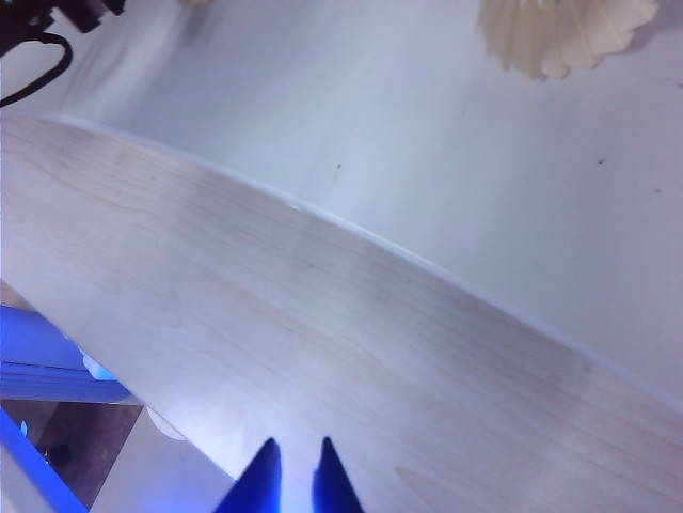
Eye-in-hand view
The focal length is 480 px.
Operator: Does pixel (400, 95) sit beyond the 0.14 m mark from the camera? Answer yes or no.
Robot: Yes.
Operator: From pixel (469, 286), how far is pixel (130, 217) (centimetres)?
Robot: Approx. 29.0 cm.
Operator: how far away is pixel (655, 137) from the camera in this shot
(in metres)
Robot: Approx. 0.172 m.
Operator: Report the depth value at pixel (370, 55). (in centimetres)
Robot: Approx. 24.0 cm.
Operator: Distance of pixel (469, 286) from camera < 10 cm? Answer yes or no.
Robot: No.
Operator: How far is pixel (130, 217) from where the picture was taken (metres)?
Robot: Approx. 0.377 m.
